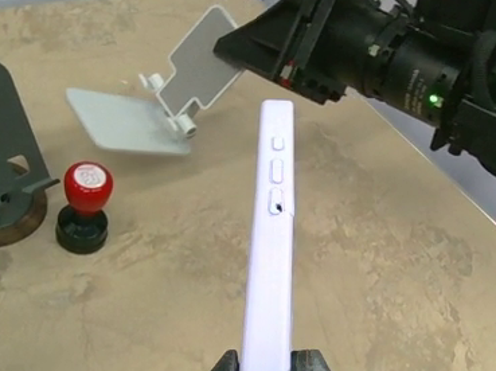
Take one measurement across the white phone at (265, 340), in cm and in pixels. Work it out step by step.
Physical span ≈ 1.1 cm
Edge pixels: (243, 340), (290, 340)
Span in the image = 290 - 243 = 47 px
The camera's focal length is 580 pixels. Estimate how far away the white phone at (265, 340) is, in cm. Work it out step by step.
Depth = focal length * physical span / span in the image = 580 * 1.1 / 47 = 13.6 cm
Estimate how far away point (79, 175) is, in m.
0.429
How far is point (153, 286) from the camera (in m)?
0.485
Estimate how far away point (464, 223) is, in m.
0.698
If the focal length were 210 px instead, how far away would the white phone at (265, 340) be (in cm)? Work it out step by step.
Depth = focal length * physical span / span in the image = 210 * 1.1 / 47 = 4.9 cm
